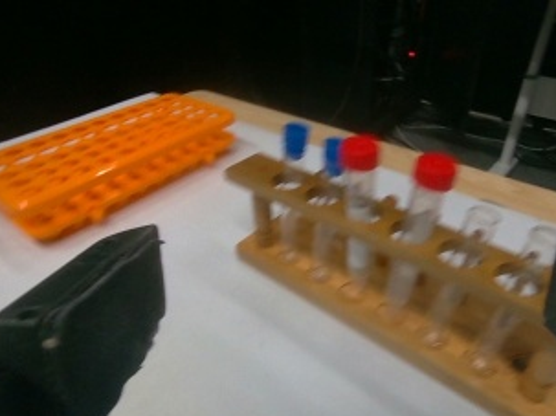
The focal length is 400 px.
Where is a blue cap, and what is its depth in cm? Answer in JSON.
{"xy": [296, 131], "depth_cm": 23.9}
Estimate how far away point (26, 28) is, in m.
1.00
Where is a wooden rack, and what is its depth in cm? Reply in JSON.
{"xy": [525, 402], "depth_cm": 21.4}
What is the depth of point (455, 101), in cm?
172.9
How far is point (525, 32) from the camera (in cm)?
176.6
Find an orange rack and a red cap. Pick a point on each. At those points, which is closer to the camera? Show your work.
Orange rack: pixel (66, 176), depth ≈ 34.9 cm
Red cap: pixel (435, 165), depth ≈ 18.9 cm
Comparison: 18.9 < 34.9
Answer: red cap
